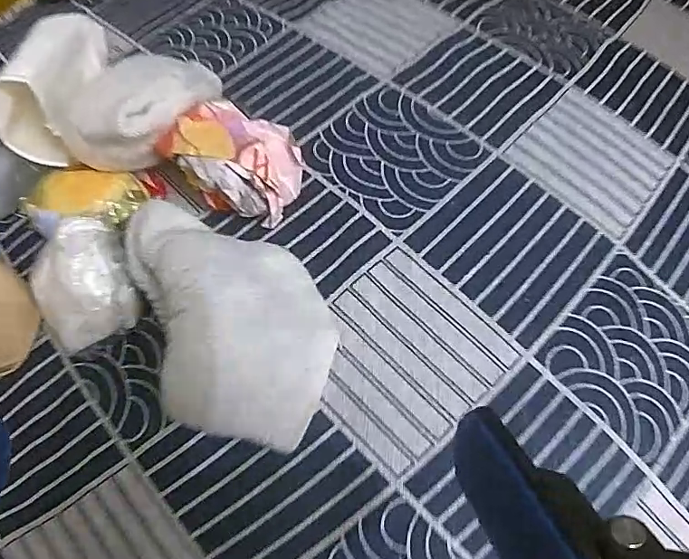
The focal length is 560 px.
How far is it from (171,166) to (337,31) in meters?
0.134

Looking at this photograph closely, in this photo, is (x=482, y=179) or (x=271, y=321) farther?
(x=482, y=179)

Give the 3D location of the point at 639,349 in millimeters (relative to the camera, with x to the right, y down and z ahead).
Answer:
(130, 30, 216)

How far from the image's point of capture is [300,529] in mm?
192

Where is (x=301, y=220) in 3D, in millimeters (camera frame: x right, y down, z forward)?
(-20, -27, 254)

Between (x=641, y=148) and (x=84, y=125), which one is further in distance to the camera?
(x=641, y=148)

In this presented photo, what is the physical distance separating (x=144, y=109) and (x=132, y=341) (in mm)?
102

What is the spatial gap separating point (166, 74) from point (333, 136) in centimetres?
9.0

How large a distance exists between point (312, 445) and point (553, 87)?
228 mm

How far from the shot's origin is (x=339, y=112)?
28.4 centimetres

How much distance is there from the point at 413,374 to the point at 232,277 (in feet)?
0.273

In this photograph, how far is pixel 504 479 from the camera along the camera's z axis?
3.81 inches

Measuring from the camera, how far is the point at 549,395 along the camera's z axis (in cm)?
21.0

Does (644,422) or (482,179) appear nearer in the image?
(644,422)

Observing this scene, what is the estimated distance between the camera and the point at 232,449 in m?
0.207

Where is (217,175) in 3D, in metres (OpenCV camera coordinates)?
(-0.051, -0.043, 0.221)

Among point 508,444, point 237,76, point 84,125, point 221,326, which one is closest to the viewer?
point 508,444

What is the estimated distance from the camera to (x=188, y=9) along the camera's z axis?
342 millimetres

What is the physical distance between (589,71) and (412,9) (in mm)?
117

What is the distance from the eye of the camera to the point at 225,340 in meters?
0.175

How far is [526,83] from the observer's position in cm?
28.6

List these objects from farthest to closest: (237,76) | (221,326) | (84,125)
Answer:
(237,76) → (84,125) → (221,326)

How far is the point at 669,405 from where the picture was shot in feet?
0.669
